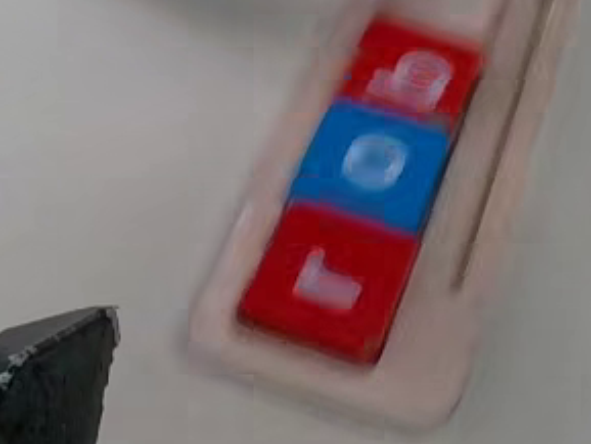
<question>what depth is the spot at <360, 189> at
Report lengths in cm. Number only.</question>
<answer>18.6</answer>
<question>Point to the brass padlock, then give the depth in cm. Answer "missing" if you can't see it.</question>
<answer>missing</answer>
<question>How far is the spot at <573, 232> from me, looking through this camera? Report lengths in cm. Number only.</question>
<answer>19.0</answer>
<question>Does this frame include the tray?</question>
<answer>Yes</answer>
